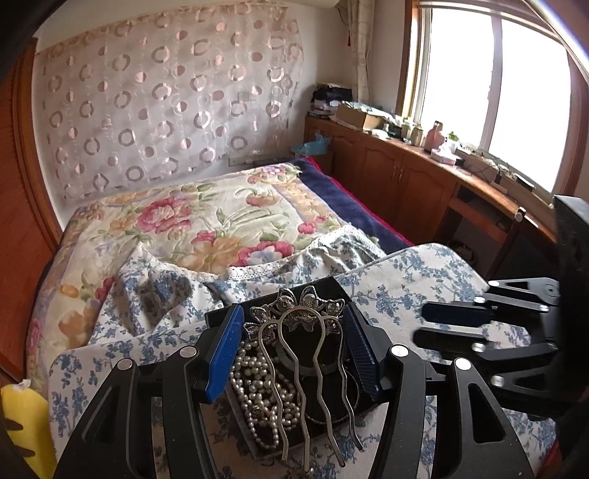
### From this vantage point, how far off is the spot at 338,425?
~15.5 cm.

### I'd like the distance from the camera to the spot at 460,110.
~109.5 cm.

### Please identify which of the spot at 288,140 and the spot at 415,154 is nearest the camera.
The spot at 415,154.

### I'm checking: the spot at 319,119 further than 96 cm from the camera?
Yes.

